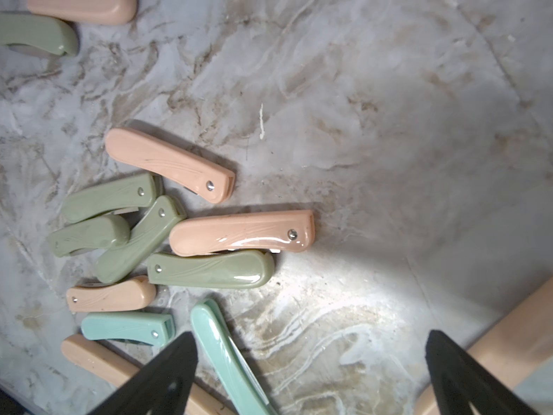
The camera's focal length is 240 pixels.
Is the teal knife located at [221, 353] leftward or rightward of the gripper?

Left

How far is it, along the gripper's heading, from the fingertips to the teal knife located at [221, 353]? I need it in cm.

3.7 cm

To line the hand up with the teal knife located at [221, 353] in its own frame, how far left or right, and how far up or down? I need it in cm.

Left by 6.1 cm, down by 6.1 cm

